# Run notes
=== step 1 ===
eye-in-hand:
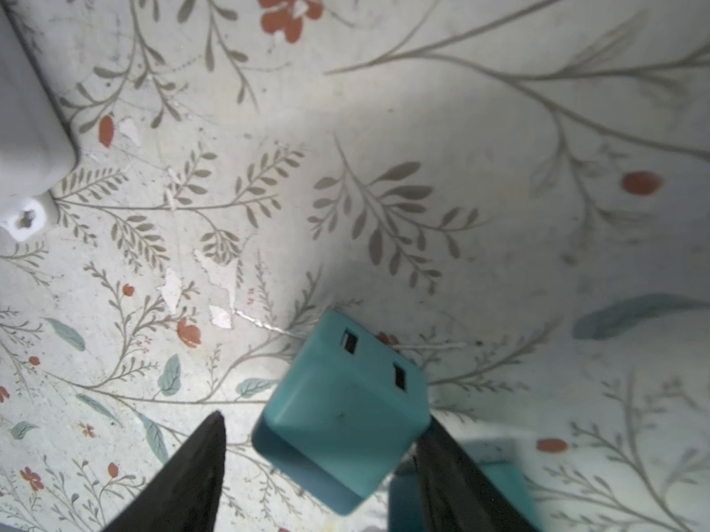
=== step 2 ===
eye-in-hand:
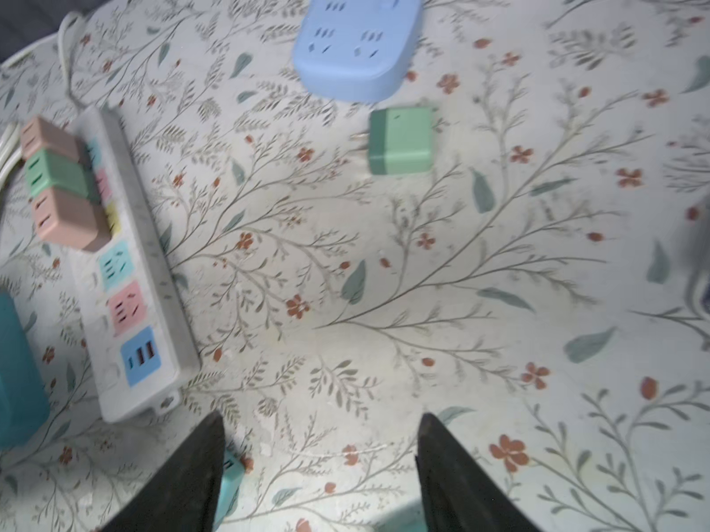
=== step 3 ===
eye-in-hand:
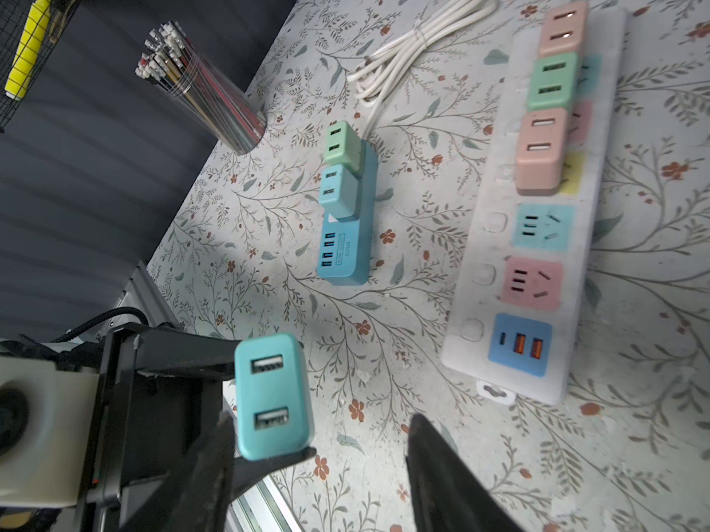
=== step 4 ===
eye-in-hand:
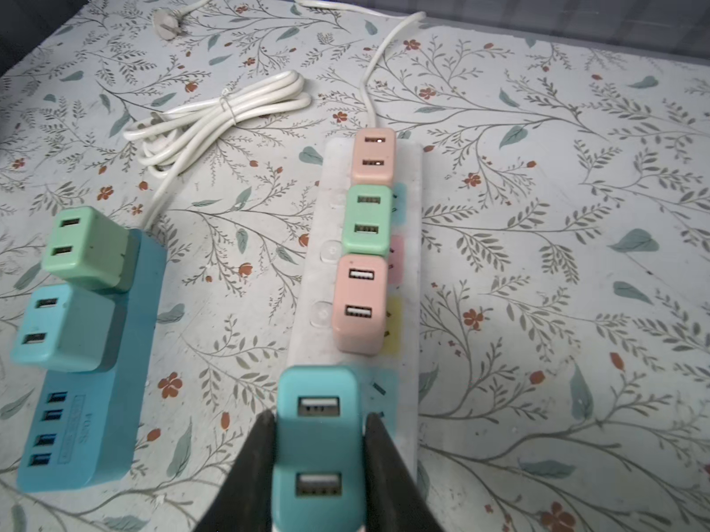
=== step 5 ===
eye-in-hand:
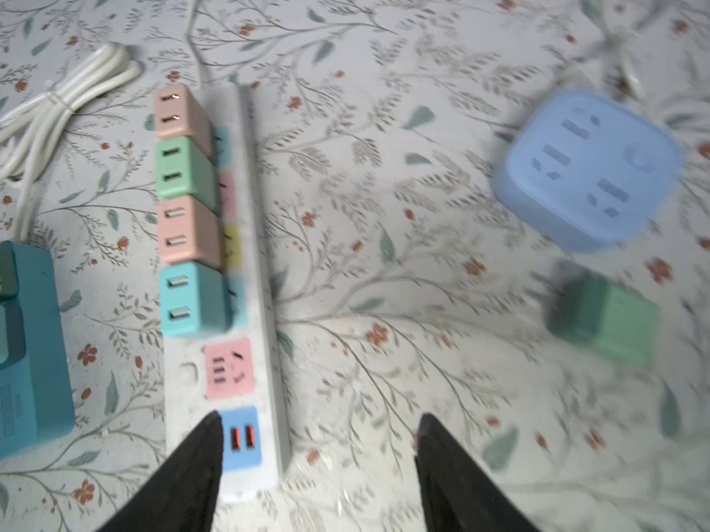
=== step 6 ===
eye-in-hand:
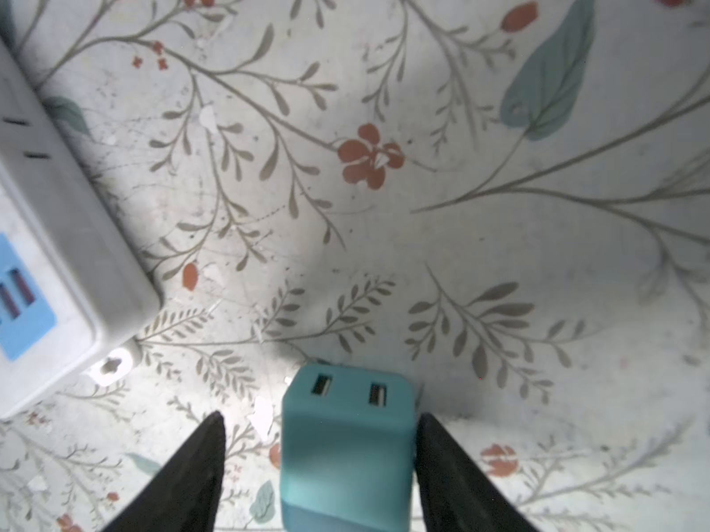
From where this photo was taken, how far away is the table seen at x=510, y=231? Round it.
The image puts the table seen at x=510, y=231 at a depth of 9 centimetres.
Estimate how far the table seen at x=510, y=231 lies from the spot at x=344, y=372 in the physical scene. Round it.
A straight line from the spot at x=344, y=372 to the table seen at x=510, y=231 would be 7 centimetres long.
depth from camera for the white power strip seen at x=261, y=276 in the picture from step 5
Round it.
The range from the camera to the white power strip seen at x=261, y=276 in the picture from step 5 is 22 centimetres.
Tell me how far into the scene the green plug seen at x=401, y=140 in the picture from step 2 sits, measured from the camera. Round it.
The camera's distance to the green plug seen at x=401, y=140 in the picture from step 2 comes out to 22 centimetres.
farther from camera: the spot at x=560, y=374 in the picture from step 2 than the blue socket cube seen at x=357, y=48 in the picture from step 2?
No
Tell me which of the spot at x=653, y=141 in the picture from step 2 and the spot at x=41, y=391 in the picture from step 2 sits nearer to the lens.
Comparing how far the spot at x=653, y=141 in the picture from step 2 and the spot at x=41, y=391 in the picture from step 2 are from the camera, the nearer is the spot at x=653, y=141 in the picture from step 2.
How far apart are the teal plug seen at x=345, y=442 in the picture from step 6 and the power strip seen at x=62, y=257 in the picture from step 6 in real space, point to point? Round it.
Straight-line distance, the teal plug seen at x=345, y=442 in the picture from step 6 to the power strip seen at x=62, y=257 in the picture from step 6: 10 centimetres.
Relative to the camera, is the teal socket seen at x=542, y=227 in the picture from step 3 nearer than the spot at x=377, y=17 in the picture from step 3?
Yes
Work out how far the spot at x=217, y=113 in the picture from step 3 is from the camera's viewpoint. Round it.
The spot at x=217, y=113 in the picture from step 3 has a depth from the camera of 45 centimetres.
